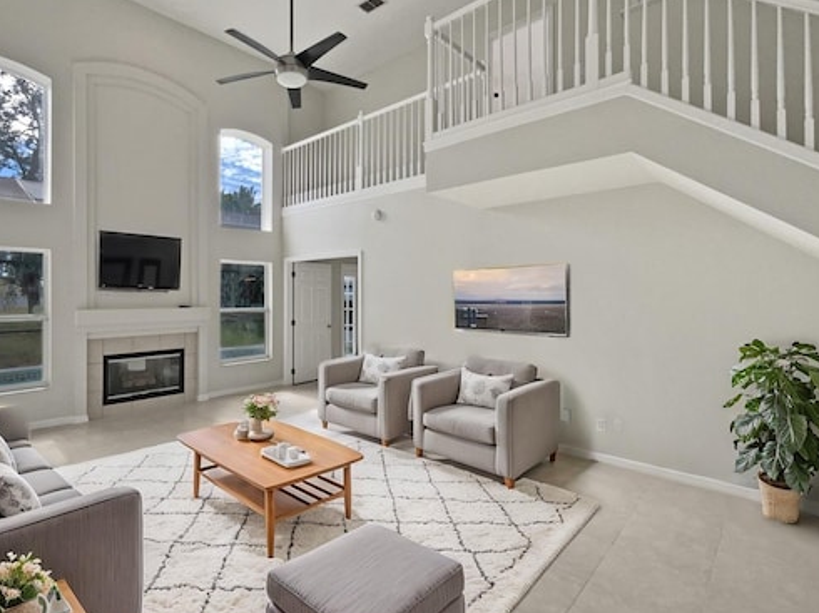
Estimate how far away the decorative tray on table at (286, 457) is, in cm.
304.7
